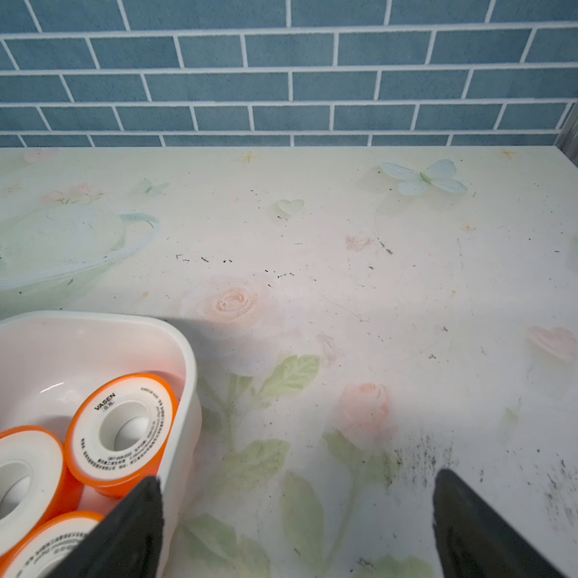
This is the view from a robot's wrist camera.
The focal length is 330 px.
Does a leftward nudge carry the orange-rimmed spool located at 58,536 away from the centre or toward the centre of the image? away from the centre
Would the orange-rimmed spool located at 58,536 have a smaller row number than the white-faced orange spool located at 122,422 in an image array where row 0 is the top? no
